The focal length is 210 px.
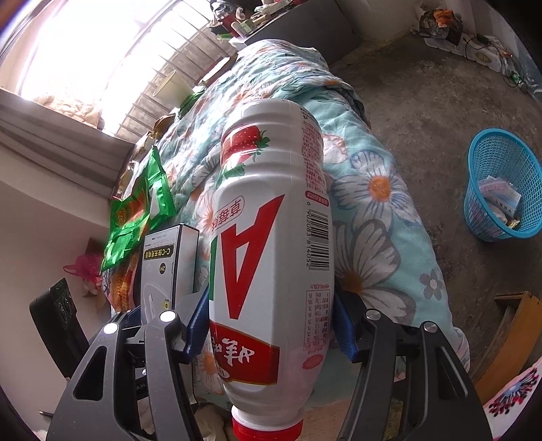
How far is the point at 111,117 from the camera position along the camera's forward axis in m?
1.624

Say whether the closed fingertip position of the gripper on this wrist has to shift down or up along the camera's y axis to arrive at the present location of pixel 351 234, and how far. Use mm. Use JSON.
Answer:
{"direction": "up", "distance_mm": 30}

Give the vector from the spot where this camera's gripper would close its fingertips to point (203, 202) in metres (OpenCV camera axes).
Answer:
(-0.073, -0.060, 0.093)

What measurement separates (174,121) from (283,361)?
49.0cm

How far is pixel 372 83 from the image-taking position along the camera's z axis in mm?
693

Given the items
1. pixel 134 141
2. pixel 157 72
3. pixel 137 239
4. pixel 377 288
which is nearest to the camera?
pixel 377 288

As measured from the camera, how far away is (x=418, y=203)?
19.56 inches

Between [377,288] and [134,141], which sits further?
[134,141]

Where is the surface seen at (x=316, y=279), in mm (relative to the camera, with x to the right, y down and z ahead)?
(20, 23, 82)

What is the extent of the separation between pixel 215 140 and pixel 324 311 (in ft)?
0.707

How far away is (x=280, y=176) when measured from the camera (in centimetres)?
8.1

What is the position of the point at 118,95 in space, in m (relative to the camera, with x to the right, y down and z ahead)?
(-1.618, -1.381, 1.477)

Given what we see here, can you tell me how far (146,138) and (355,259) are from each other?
55.4cm

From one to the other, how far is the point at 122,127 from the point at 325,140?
8.608 feet

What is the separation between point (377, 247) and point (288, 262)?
0.061m

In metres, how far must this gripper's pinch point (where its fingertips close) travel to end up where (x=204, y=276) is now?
0.082

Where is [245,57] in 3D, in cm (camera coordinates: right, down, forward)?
(-4.1, -29.7, 28.4)

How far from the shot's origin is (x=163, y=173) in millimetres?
243

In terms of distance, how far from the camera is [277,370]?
0.070 meters

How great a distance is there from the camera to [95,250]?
1153 mm

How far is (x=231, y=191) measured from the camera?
0.273ft

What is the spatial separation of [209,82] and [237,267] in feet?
1.293

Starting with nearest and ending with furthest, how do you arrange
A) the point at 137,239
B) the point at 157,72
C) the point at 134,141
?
the point at 137,239
the point at 157,72
the point at 134,141

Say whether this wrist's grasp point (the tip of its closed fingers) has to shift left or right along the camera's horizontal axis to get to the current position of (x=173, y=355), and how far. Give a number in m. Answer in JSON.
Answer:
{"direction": "left", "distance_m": 0.035}

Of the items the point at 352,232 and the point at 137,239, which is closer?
the point at 352,232

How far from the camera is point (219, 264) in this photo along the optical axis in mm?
82

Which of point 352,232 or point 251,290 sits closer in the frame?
point 251,290
